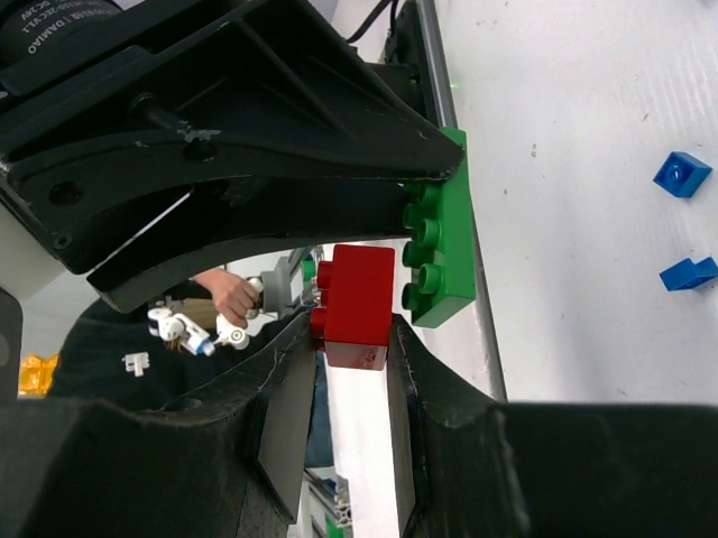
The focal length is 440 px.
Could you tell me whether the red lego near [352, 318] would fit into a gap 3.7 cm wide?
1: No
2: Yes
2: Yes
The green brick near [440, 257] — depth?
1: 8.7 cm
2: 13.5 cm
2: 13.5 cm
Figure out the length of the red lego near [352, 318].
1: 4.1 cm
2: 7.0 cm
1: 4.1 cm
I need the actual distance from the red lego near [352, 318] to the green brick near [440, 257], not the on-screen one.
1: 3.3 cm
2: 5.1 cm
1: 3.3 cm
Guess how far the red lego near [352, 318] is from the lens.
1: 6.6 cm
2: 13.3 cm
2: 13.3 cm
